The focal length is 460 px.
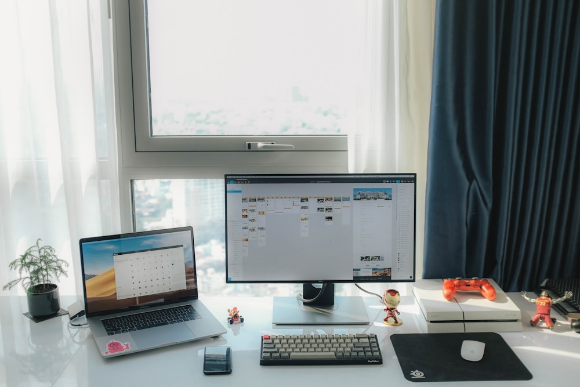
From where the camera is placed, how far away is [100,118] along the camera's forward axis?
1603 millimetres

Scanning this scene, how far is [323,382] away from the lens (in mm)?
1133

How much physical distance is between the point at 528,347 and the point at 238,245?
0.88 m

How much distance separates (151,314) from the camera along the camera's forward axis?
1430mm

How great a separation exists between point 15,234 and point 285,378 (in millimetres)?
1100

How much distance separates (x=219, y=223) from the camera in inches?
70.4

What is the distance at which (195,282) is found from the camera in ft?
4.99

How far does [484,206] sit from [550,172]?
0.83 ft

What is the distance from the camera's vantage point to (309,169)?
5.60 ft

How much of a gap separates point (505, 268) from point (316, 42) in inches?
41.4

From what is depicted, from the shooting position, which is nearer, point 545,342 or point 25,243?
point 545,342

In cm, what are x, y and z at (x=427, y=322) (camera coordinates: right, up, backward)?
(41, -39, -137)

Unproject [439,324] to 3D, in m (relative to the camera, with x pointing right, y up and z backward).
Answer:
(0.45, -0.39, -1.37)

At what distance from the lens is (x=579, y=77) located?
5.02 feet

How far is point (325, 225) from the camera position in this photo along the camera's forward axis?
1456mm

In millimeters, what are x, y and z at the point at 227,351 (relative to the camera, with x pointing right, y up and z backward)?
(-168, -425, -1240)

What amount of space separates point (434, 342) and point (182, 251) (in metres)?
0.82

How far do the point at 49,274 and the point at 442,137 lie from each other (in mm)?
1379

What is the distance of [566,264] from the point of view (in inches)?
64.4

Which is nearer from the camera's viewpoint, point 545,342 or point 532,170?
point 545,342

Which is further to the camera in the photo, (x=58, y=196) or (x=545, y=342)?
(x=58, y=196)
